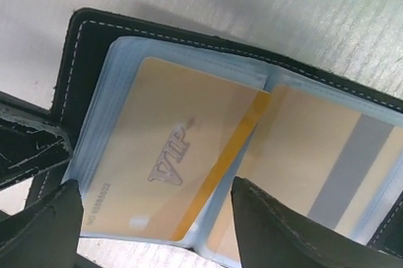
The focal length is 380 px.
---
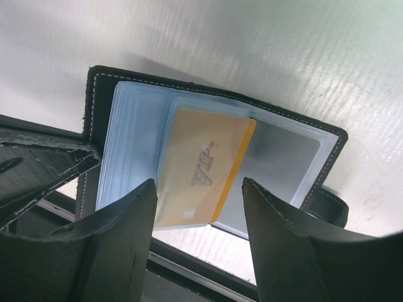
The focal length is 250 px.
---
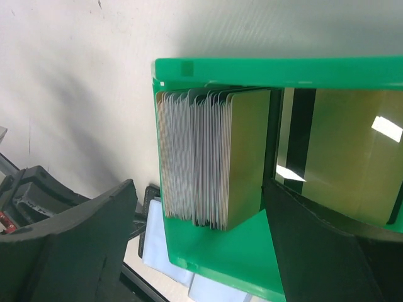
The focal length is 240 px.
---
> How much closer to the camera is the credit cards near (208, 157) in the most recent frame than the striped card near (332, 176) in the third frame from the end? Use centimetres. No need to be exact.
3 centimeters
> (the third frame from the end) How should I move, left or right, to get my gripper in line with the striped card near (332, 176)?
right
